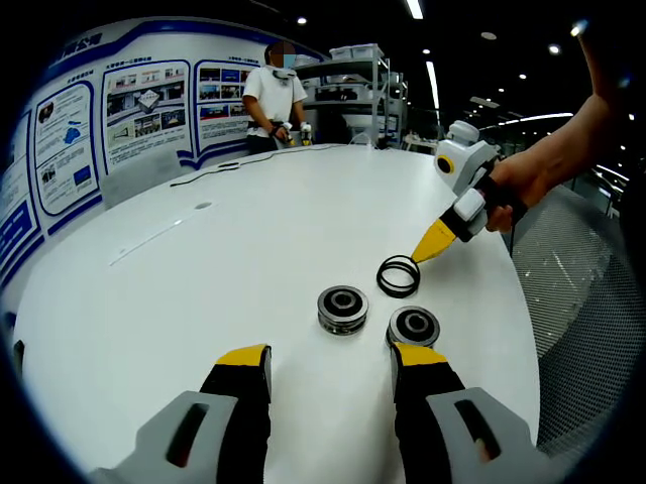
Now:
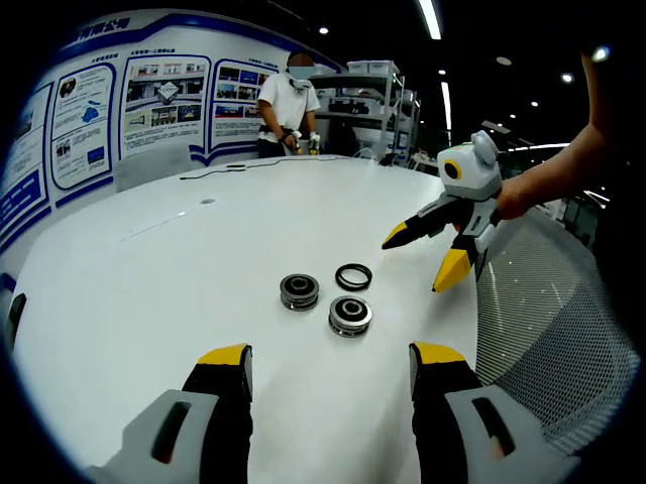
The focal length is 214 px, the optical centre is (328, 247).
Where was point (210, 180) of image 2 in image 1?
[203, 183]
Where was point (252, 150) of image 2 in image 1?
[242, 149]
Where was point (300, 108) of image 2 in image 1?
[287, 99]
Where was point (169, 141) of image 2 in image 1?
[155, 150]
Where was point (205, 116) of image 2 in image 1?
[190, 120]
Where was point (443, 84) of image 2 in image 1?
[428, 63]
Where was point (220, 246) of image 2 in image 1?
[225, 257]
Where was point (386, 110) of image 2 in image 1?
[374, 94]
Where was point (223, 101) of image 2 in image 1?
[207, 102]
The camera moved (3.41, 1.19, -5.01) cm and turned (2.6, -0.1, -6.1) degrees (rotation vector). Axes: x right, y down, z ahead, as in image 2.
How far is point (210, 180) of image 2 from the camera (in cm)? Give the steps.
In image 1: (203, 183)
Lens distortion: too large to triangulate
Depth by eye ≈ 67.5 cm
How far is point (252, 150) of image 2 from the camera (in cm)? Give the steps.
In image 1: (242, 149)
Lens distortion: too large to triangulate
Depth by eye ≈ 238.6 cm
